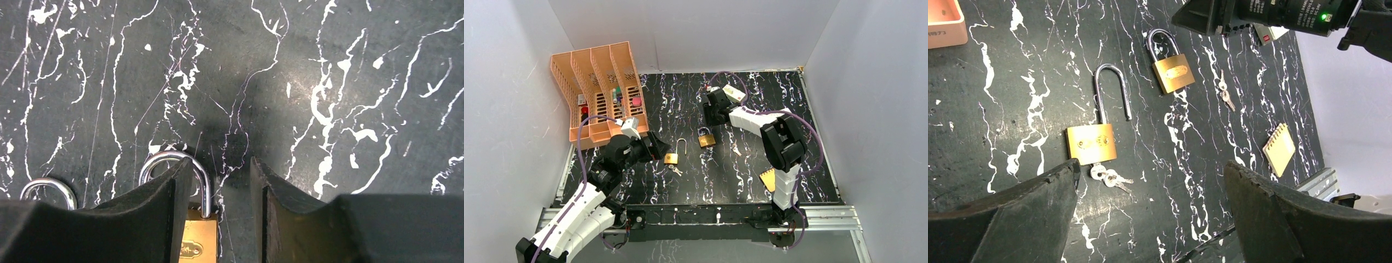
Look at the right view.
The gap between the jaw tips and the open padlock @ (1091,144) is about 0.150 m.
